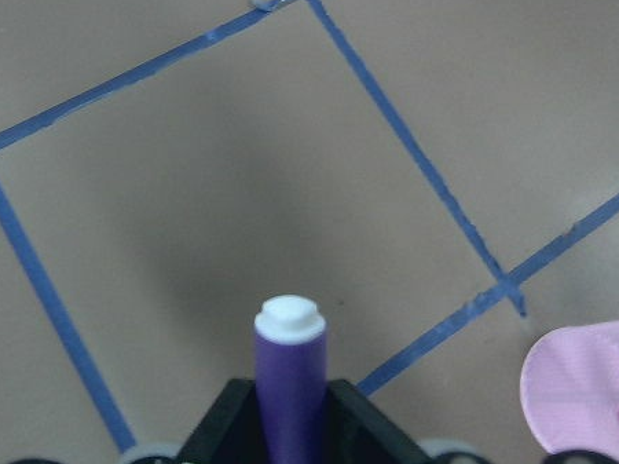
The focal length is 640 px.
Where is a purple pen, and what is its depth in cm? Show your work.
Location: (290, 325)
Opposite edges: (259, 403), (322, 403)
Span in pixels = 322 - 259 = 63 px
Actual span ≈ 1.4 cm
Distance from the camera = focal length × actual span / span in pixels = 640 × 1.4 / 63 = 14.2 cm
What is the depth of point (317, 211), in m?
0.402
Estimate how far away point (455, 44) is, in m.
0.454
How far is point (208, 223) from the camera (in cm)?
38.9
